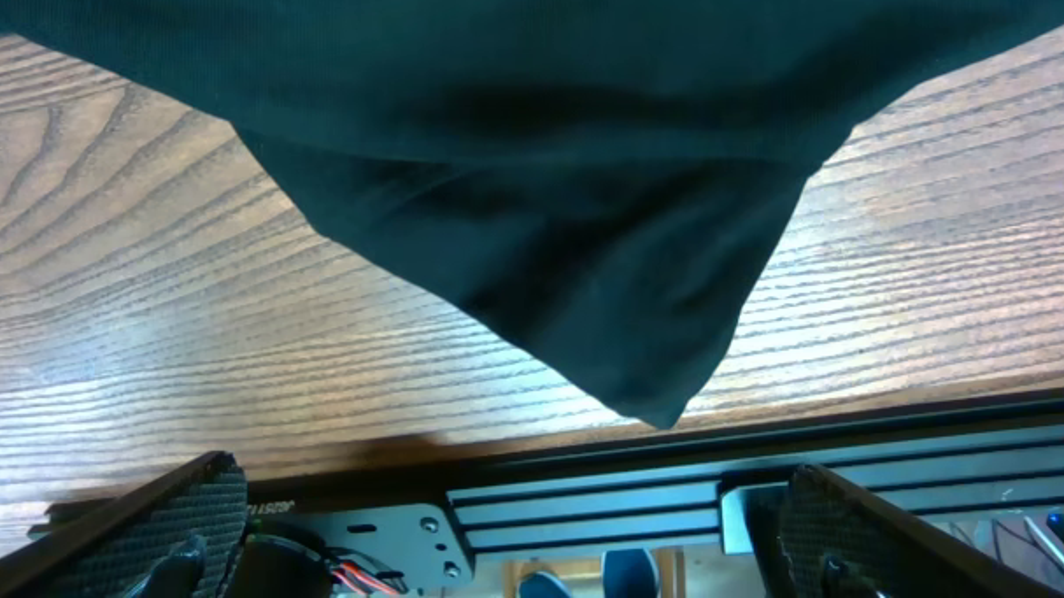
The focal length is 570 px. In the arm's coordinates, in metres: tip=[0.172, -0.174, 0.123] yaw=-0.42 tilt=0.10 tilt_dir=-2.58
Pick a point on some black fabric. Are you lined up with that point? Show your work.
Black fabric: pixel (547, 132)
Spot straight below the gripper: (537, 191)
Error right in the image ≈ 0.003 m
Error up in the image ≈ 0.022 m
Image right, in the arm's axes = (cos(yaw), sin(yaw)) = (cos(-0.42), sin(-0.42)) = (0.913, -0.408)
Image up, in the arm's axes = (-sin(yaw), cos(yaw)) = (0.408, 0.913)
Move = error right × image right + error up × image up = 0.003 × (0.913, -0.408) + 0.022 × (0.408, 0.913) = (0.012, 0.019) m
Target = tip + move = (0.172, -0.174) + (0.012, 0.019) = (0.184, -0.155) m
Distance to move = √(0.012² + 0.019²) = 0.022 m
Lined up (within 0.02 m)? 0.022 ≥ 0.02, so no
